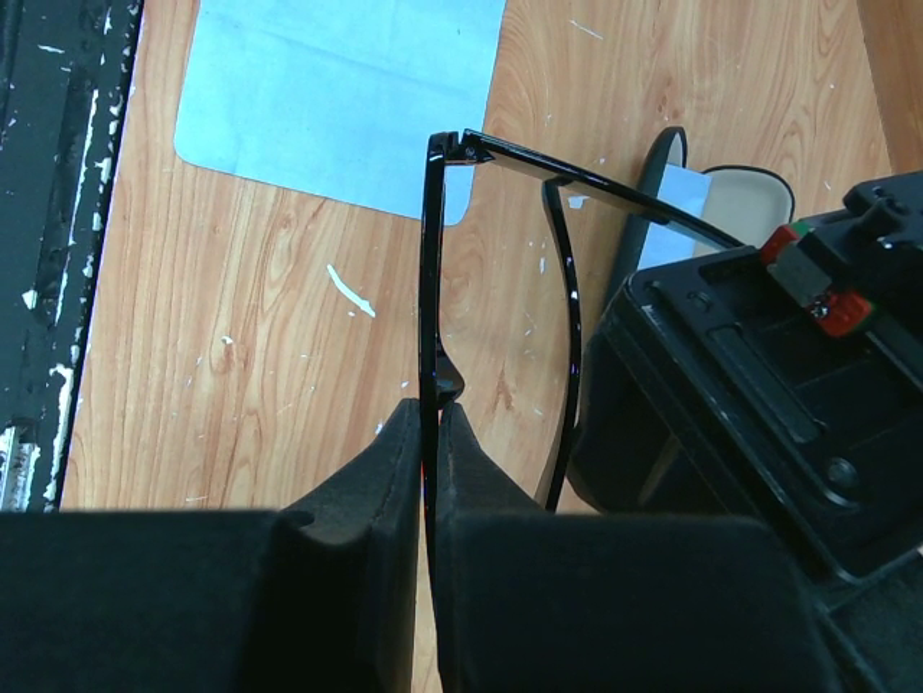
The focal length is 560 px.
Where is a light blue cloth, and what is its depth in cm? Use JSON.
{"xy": [319, 97], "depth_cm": 26.7}
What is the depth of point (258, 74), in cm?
25.8
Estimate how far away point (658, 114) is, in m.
0.328
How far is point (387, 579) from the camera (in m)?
0.068
